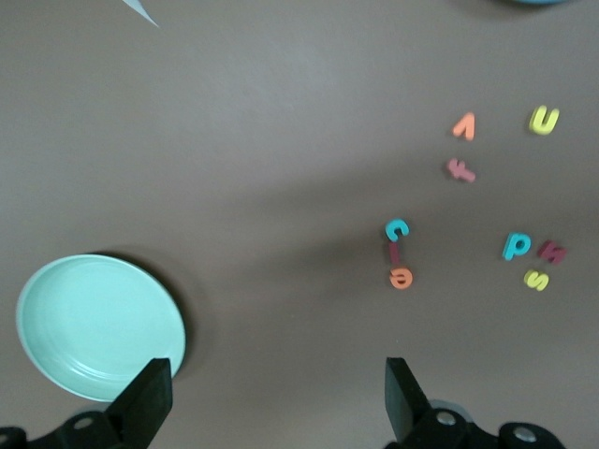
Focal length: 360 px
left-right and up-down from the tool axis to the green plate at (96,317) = Left: 24.4 centimeters; down: 7.2 centimeters.
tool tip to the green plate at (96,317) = 37.5 centimeters.
